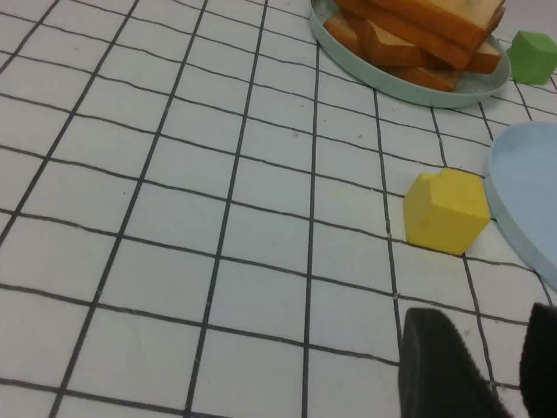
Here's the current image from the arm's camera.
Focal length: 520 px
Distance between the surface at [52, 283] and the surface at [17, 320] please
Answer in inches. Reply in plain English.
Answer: Best guess: 0.8 inches.
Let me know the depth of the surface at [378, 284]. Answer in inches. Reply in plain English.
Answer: The depth is 10.8 inches.
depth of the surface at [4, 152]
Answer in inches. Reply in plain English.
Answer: Depth: 10.6 inches.
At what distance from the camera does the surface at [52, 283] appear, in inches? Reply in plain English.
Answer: About 9.0 inches from the camera.
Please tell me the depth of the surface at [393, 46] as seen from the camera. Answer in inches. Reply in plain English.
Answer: Looks like 15.4 inches.
